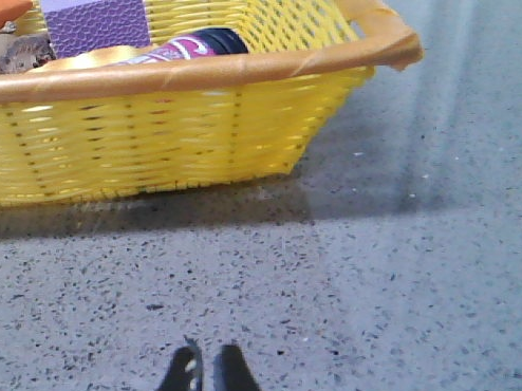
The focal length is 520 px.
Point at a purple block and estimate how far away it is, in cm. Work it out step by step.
Location: (82, 25)
Opposite edges: (49, 29), (144, 16)
Size in pixels = sqrt((144 - 49)**2 + (29 - 16)**2) = 96 px
Actual size ~ 5.7 cm
Distance = focal length * actual size / size in pixels = 520 * 5.7 / 96 = 30.9 cm
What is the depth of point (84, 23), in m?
0.307
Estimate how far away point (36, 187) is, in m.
0.222
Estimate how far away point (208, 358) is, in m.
0.104
